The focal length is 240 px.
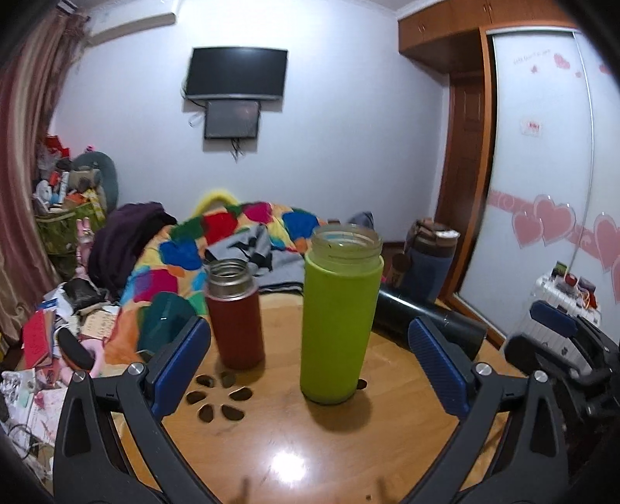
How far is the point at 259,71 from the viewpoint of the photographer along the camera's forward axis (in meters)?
1.376

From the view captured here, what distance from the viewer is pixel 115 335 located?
0.412 m

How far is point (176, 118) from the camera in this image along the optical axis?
4.530 feet

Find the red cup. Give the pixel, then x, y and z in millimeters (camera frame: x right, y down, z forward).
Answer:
(235, 314), at (-75, 63, 223)

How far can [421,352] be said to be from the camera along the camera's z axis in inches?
3.73

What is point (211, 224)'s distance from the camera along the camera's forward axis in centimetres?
82.6

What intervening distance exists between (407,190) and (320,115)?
1178 millimetres

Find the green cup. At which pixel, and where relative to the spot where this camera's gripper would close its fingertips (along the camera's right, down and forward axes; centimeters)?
(339, 314), offset (2.2, 1.3, 4.2)

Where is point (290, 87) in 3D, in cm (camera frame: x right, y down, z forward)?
(-16.0, -128.5, 154.8)

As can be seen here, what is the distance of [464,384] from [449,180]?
2650 millimetres

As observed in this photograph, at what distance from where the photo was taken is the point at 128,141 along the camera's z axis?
1.296 m

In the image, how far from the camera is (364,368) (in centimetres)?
26.9

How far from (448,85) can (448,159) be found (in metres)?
0.891

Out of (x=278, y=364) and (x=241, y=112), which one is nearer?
(x=278, y=364)

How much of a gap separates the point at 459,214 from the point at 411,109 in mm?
1165

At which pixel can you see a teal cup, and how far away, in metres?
[165,324], 0.233 metres

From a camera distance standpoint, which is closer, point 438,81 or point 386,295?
point 386,295

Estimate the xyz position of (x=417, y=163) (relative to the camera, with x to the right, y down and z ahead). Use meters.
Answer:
(1.114, -0.911, 2.170)

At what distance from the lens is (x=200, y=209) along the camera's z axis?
172.4 centimetres

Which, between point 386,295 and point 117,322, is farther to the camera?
point 117,322
